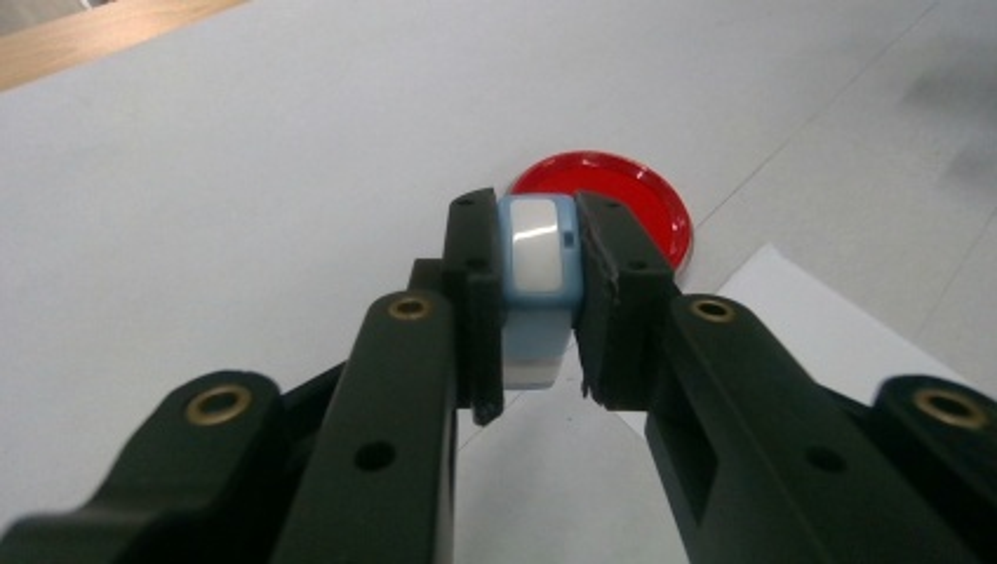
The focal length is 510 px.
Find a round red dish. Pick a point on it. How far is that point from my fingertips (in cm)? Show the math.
Where the fingertips would meet: pixel (521, 260), depth ≈ 10.8 cm
Round red dish: pixel (577, 170), depth ≈ 22.6 cm
Forward = object depth − fingertip depth = 22.6 − 10.8 = 11.8 cm
Right of the fingertips ≈ 3.0 cm
Down from the fingertips ≈ -4.5 cm
Distance = √(forward² + right² + down²) = √(11.8² + 3.0² + (-4.5)²) = 13.0 cm
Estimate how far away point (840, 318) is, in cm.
20.3
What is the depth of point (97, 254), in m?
0.206
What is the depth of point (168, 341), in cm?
18.6
